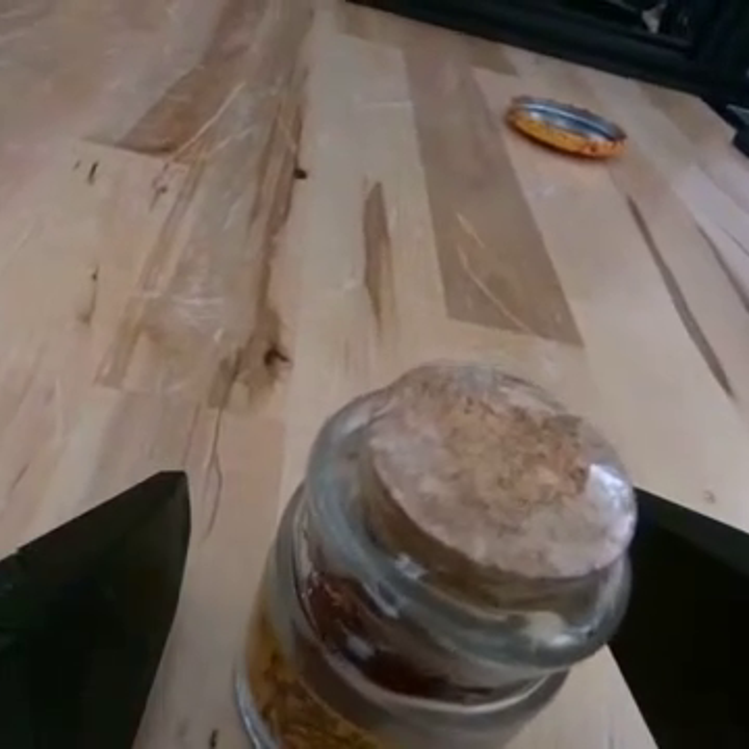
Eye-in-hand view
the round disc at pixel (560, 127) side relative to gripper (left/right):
right
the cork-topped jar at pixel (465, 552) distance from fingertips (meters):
0.042
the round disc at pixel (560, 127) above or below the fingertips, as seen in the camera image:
above
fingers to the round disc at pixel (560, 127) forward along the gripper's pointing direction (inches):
10.1
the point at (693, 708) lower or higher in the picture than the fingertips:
lower
